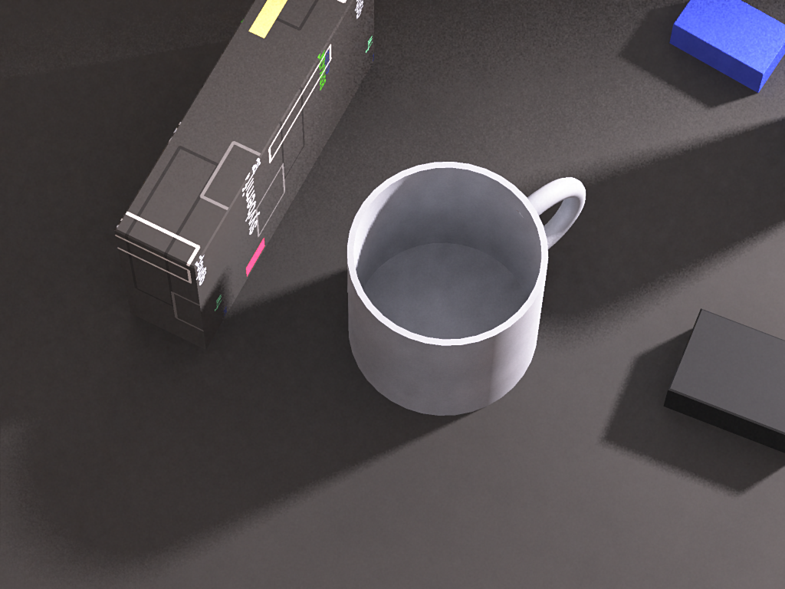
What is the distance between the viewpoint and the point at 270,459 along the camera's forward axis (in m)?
1.37

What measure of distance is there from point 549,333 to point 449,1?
188 millimetres

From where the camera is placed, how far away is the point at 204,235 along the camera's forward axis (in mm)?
1309

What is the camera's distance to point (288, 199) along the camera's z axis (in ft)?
4.64

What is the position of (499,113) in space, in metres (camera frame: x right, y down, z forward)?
(0.054, -0.091, 1.444)

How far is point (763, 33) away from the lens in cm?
144.0

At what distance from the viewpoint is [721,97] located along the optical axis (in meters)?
1.45

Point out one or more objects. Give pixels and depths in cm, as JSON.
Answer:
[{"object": "mug", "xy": [451, 283], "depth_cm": 140.3}]

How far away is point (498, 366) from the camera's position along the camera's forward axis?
134.1 cm

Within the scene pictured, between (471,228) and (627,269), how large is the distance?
0.08 meters

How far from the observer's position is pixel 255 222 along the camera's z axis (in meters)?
1.37

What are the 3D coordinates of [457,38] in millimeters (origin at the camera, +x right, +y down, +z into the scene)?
(33, -130, 1461)

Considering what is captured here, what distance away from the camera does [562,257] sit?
1.41 metres

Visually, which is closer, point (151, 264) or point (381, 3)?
point (151, 264)

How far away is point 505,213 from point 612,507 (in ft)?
0.48

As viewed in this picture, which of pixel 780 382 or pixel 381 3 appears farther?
pixel 381 3

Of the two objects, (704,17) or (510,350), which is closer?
(510,350)
